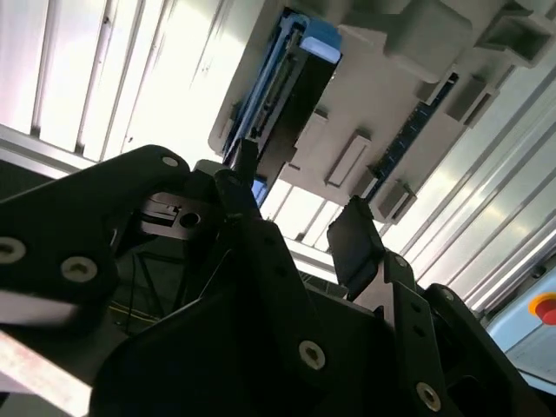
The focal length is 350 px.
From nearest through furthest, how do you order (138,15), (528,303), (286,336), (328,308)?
1. (286,336)
2. (328,308)
3. (138,15)
4. (528,303)

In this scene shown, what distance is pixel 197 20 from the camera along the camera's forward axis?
274 mm

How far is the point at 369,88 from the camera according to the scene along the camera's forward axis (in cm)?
29.5

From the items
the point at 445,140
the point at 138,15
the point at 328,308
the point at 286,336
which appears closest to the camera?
the point at 286,336

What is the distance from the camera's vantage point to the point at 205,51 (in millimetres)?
286

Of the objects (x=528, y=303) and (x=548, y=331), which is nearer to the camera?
(x=528, y=303)

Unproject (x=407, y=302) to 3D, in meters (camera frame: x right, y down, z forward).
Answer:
(0.035, 0.026, 0.093)

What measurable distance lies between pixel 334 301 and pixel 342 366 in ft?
0.065

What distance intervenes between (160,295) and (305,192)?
1222 millimetres

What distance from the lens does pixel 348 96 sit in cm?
29.9

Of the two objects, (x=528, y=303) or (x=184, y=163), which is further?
(x=528, y=303)

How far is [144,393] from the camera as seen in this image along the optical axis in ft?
0.177

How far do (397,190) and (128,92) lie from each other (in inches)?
10.43

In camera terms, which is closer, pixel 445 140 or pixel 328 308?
pixel 328 308

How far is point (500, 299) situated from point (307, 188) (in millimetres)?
306

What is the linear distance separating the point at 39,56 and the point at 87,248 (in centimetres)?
30.3

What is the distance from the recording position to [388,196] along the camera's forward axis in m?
0.347

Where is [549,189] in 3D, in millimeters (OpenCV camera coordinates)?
(289, -18, 361)

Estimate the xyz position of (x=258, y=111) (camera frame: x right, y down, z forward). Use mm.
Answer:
(-8, -45, 162)

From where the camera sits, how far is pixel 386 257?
0.389ft

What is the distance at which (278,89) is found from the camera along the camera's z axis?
153 millimetres

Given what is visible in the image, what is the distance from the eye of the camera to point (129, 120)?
1.030ft

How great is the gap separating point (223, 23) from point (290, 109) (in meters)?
0.165
